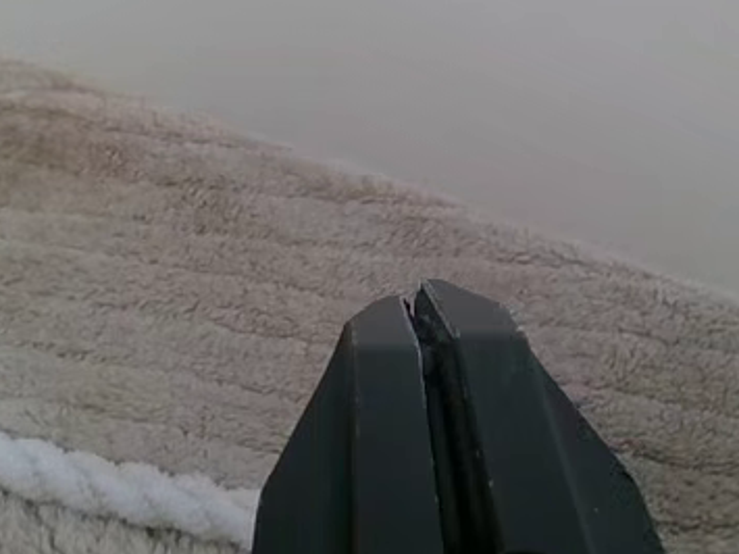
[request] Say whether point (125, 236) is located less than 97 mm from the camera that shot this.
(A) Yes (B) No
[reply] B
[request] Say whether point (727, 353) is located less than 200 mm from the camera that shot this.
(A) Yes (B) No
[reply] A
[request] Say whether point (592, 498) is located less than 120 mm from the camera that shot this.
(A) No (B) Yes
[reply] B
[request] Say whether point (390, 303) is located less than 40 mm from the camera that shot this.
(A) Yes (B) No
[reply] B
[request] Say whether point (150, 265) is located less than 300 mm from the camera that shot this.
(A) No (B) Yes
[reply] B
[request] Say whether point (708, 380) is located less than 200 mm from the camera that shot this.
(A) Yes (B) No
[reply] A
